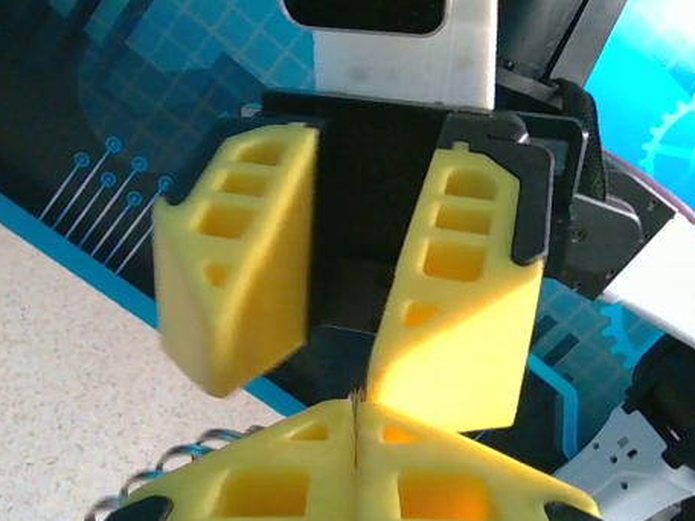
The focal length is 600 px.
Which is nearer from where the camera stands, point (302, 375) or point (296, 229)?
point (296, 229)

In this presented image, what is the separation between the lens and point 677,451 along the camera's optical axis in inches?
16.35

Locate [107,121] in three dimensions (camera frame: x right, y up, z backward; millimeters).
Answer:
(-274, 159, -666)

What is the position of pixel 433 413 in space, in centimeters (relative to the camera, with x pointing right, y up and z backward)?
(1.4, -2.6, -10.1)

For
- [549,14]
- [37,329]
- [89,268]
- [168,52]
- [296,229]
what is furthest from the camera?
[89,268]

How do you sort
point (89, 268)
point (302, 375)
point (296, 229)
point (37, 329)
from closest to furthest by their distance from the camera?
point (296, 229), point (37, 329), point (89, 268), point (302, 375)

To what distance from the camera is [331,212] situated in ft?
0.545

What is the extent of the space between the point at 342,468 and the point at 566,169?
0.390 feet

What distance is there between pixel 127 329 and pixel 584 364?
583 mm

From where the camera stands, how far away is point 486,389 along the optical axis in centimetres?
10.6

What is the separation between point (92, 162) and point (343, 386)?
42.1 centimetres

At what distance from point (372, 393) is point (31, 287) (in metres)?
0.612

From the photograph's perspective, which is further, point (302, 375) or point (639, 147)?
point (302, 375)

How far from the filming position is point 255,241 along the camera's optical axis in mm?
111

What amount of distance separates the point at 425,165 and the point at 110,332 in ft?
1.858

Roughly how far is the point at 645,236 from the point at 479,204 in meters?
0.193

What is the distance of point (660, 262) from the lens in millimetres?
290

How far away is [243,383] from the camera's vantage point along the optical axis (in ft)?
0.362

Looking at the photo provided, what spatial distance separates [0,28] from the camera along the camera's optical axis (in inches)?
24.61

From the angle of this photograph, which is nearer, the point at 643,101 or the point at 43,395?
the point at 43,395

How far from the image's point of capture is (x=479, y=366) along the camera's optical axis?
4.05 inches

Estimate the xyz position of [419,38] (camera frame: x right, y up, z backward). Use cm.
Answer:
(1.8, 5.6, -14.7)

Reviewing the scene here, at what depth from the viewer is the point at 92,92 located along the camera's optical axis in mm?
653
